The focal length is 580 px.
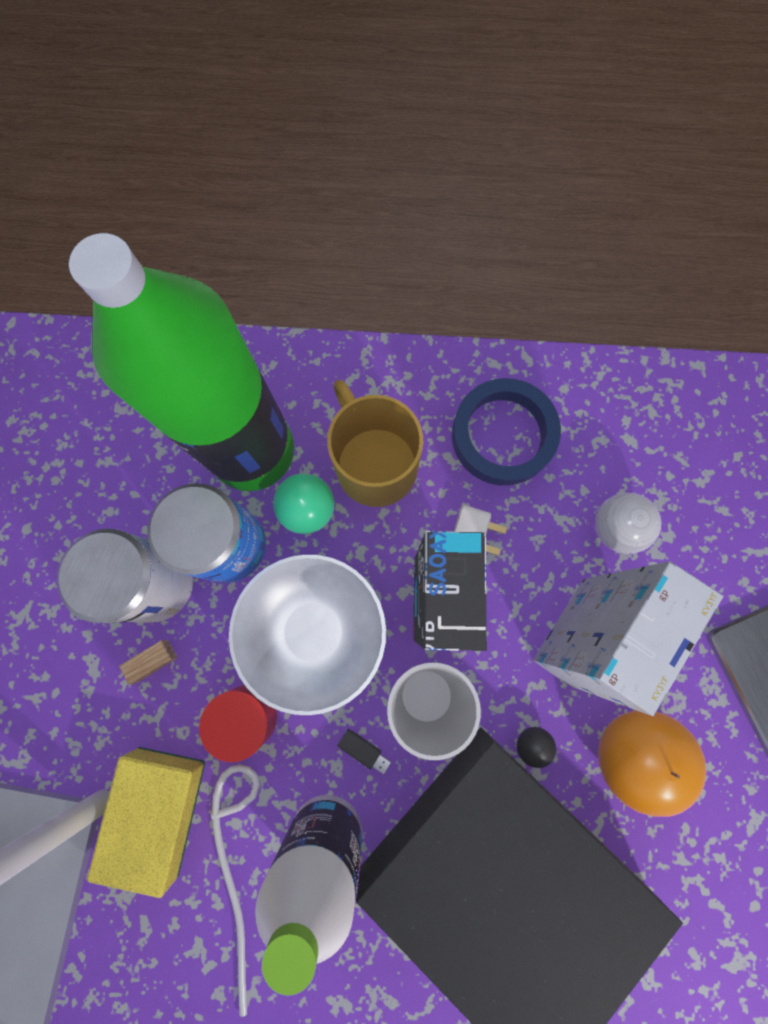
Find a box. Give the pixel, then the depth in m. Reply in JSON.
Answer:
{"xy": [629, 633], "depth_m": 0.377}

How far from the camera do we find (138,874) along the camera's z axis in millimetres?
477

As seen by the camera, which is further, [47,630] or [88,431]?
[88,431]

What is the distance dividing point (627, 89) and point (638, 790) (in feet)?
6.25

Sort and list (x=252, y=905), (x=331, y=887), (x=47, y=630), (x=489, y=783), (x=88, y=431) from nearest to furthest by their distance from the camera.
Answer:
(x=331, y=887), (x=489, y=783), (x=252, y=905), (x=47, y=630), (x=88, y=431)

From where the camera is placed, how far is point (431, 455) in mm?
582

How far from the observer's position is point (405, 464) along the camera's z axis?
0.58 metres

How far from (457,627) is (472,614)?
1.3cm

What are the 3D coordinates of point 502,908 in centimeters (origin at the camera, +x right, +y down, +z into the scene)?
(9.1, 30.5, 44.6)

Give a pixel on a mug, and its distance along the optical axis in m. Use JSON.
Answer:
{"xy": [374, 447], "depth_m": 0.579}

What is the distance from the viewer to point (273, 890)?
371 mm

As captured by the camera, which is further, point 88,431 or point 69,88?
point 69,88

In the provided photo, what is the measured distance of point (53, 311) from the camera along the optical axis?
1.52m

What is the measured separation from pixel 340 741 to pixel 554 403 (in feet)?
1.28

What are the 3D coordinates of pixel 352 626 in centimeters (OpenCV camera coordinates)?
(-3.0, 10.8, 54.7)

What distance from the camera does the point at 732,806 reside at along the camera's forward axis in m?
0.52

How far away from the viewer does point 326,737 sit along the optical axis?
0.53m

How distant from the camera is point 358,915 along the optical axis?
0.51 meters

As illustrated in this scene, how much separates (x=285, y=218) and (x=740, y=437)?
1373 mm
